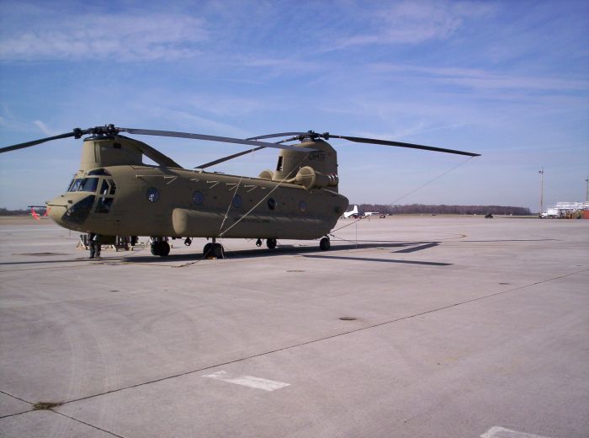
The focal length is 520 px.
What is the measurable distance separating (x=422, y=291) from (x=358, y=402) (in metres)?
6.93

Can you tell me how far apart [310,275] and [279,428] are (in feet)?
32.6

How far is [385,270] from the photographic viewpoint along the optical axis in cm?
1514

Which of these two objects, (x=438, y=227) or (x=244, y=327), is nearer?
(x=244, y=327)

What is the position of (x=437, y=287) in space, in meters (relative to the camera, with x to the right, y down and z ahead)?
(3.27, 1.57, 11.84)

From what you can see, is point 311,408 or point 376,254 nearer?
point 311,408

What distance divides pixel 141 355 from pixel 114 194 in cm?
1168

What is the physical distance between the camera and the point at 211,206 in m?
19.4

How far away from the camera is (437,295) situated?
10758mm

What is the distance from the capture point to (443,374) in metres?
5.59

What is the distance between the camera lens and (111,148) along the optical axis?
17.6 meters

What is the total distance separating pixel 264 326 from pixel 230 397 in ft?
9.78

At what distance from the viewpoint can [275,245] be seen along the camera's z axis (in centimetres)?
2411

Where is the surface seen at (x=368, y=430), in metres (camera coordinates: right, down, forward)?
(0.60, 1.71, 4.18)

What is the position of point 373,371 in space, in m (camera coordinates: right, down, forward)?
(0.87, 1.68, 5.70)

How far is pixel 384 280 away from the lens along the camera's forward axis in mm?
13133

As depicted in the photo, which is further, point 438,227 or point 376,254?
point 438,227

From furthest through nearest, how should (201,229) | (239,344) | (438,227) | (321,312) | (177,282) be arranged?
(438,227) > (201,229) > (177,282) > (321,312) > (239,344)

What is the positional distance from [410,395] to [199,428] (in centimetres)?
203

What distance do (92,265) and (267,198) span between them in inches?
304

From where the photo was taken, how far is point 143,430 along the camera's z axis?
4.15m

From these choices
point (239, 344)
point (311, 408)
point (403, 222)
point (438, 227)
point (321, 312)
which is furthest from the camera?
point (403, 222)

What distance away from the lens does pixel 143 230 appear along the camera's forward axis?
17.7 m
